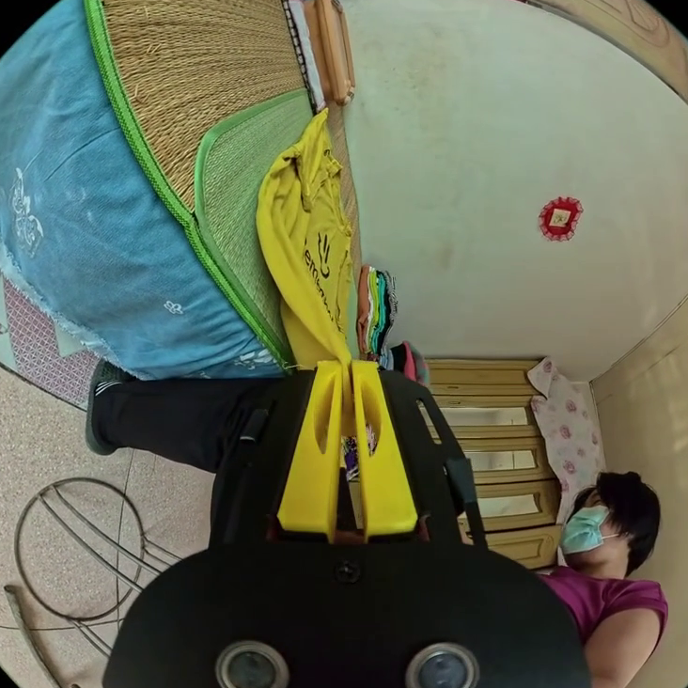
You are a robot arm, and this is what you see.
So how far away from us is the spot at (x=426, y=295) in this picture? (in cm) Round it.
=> Around 190 centimetres.
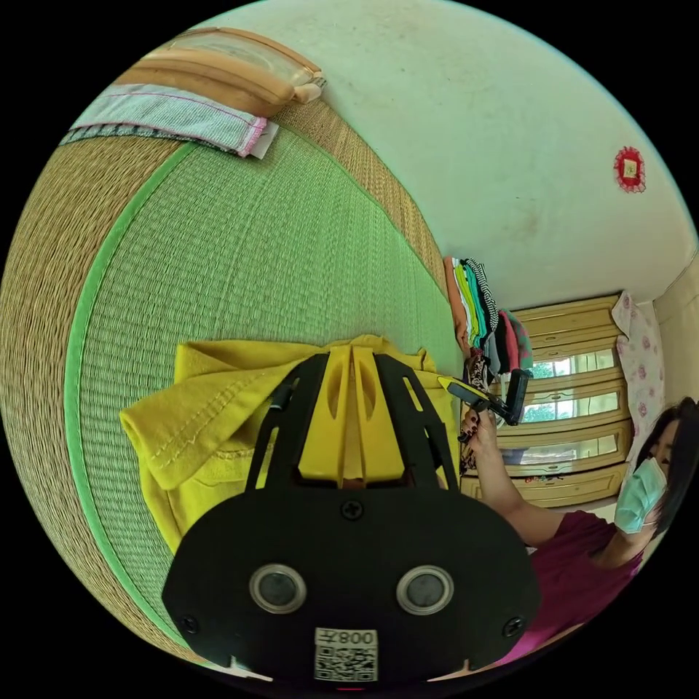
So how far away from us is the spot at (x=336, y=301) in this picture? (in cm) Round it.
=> Around 28 centimetres.
